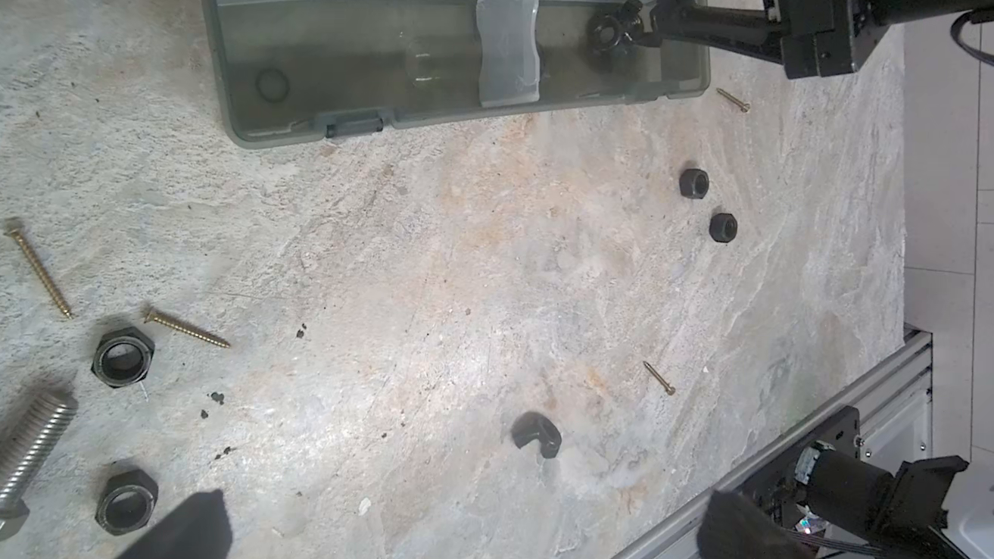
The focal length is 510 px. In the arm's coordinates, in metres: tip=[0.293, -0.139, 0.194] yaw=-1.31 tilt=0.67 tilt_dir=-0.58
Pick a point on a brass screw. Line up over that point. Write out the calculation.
Brass screw: pixel (169, 321)
Where the gripper would land: (269, 324)
Error right in the picture: about -0.043 m
Error up in the picture: about 0.007 m
Picture right, in the arm's axes = (cos(yaw), sin(yaw)) = (cos(-1.31), sin(-1.31)) = (0.258, -0.966)
Picture up, in the arm's axes = (-sin(yaw), cos(yaw)) = (0.966, 0.258)
Move = error right * picture right + error up * picture up = -0.043 * (0.258, -0.966) + 0.007 * (0.966, 0.258) = (-0.004, 0.043) m
Target = tip + move = (0.293, -0.139) + (-0.004, 0.043) = (0.289, -0.096) m
Distance to move = sqrt((-0.004)^2 + 0.043^2) = 0.043 m
Lined up already (within 0.02 m)? 0.043 >= 0.02, so no
